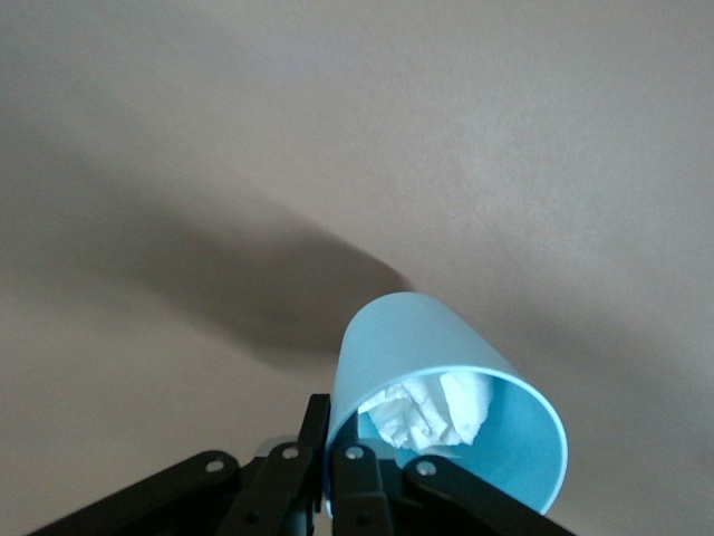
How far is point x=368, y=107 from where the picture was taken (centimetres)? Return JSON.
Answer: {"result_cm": 19.3}
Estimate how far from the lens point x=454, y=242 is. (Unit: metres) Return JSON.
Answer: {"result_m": 0.220}
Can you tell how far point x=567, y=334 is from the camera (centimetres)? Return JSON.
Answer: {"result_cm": 24.7}
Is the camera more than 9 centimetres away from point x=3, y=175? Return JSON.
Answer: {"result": true}
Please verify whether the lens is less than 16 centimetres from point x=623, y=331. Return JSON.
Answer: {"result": false}
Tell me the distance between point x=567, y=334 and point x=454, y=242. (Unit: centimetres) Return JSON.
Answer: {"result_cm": 9.1}
